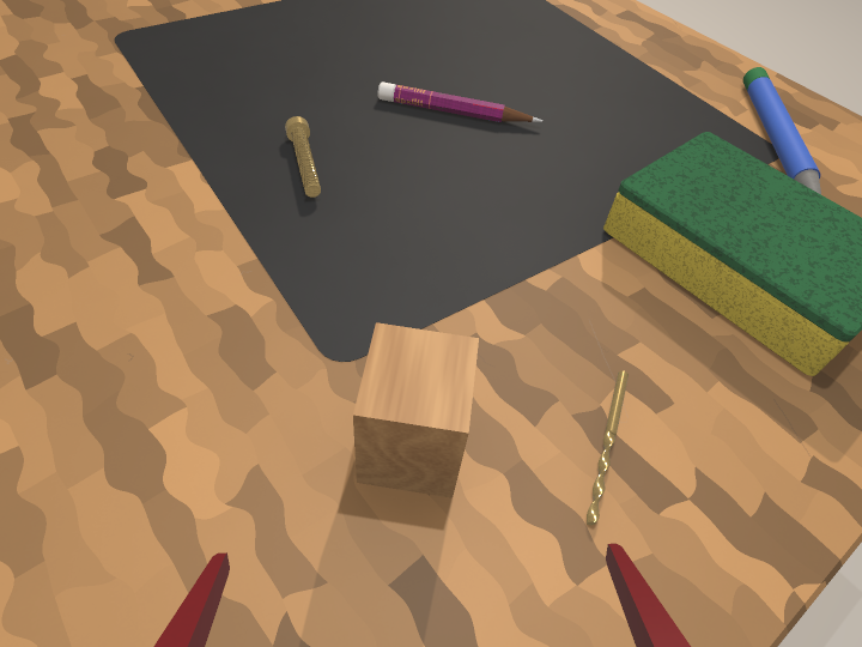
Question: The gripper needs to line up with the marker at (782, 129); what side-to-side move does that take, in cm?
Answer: right 21.2 centimetres

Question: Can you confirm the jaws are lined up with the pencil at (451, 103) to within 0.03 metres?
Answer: no

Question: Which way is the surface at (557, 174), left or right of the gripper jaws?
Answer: right

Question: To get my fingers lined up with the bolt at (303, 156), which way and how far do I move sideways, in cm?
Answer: left 5.5 centimetres

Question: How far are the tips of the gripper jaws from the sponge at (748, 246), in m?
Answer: approximately 0.208 metres

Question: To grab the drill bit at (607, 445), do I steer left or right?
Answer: right

